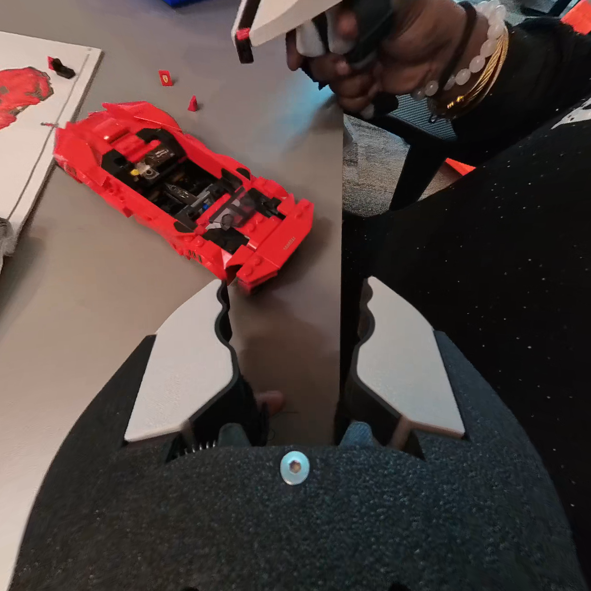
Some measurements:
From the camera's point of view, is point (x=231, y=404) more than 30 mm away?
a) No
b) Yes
b
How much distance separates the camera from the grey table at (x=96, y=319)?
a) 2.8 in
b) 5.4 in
b
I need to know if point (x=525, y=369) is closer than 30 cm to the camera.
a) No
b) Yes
b
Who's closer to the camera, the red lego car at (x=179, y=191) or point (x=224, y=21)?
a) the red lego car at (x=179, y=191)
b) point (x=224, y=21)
a
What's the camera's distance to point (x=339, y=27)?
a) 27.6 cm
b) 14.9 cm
b
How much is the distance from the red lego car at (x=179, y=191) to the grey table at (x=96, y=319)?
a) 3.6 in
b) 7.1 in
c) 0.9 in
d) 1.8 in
a
